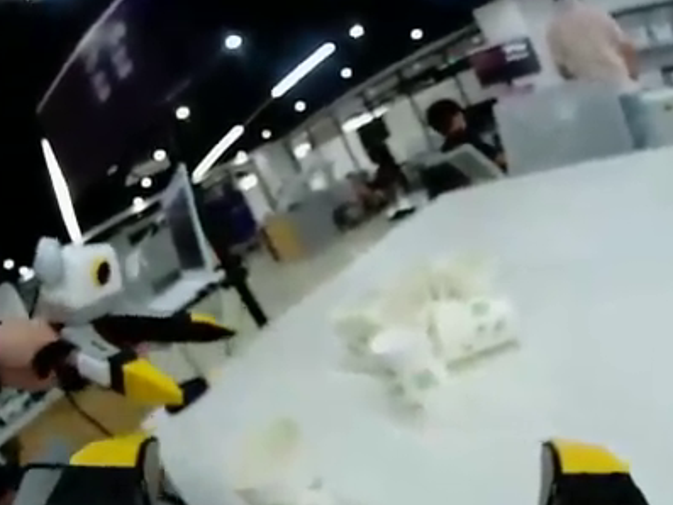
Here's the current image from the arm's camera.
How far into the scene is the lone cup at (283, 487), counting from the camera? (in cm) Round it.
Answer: About 21 centimeters.
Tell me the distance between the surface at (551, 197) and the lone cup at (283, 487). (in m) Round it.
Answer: That's roughly 0.80 meters.
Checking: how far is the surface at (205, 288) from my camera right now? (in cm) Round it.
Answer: Approximately 69 centimeters.
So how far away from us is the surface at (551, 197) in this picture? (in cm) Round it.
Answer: It's about 73 centimeters away.
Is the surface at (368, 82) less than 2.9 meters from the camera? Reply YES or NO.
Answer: NO
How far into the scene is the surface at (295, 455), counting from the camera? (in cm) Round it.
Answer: I'd say 22 centimeters.
